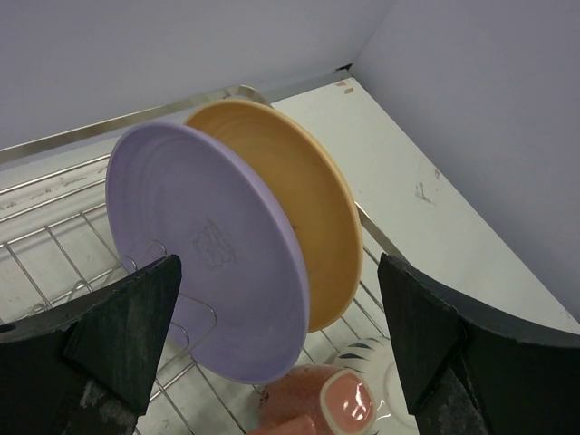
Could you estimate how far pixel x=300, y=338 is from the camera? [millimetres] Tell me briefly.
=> Maybe 203 millimeters.
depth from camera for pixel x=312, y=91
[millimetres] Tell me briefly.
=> 608 millimeters, roughly.
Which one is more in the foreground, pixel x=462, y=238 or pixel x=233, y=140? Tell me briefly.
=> Pixel x=233, y=140, by the look of it.
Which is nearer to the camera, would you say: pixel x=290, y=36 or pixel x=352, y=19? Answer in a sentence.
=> It's pixel x=290, y=36.
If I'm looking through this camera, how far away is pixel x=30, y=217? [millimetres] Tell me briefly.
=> Approximately 317 millimeters.
